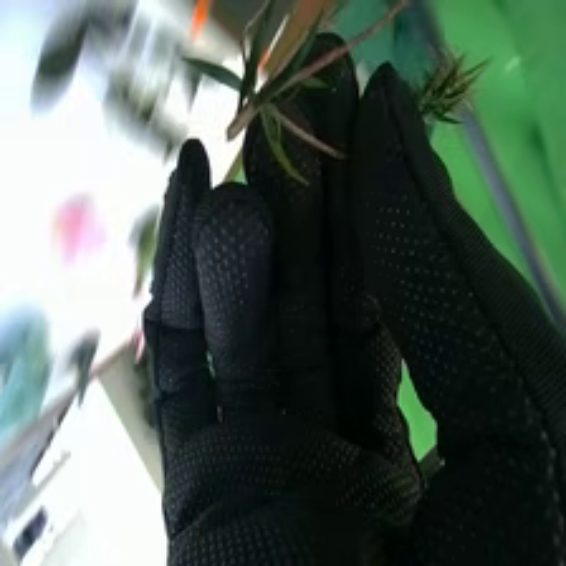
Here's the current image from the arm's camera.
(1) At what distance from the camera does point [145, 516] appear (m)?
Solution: Maybe 2.964 m.
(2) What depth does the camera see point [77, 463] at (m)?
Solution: 2.991 m.
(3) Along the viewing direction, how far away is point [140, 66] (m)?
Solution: Point [140, 66] sits about 0.161 m away.
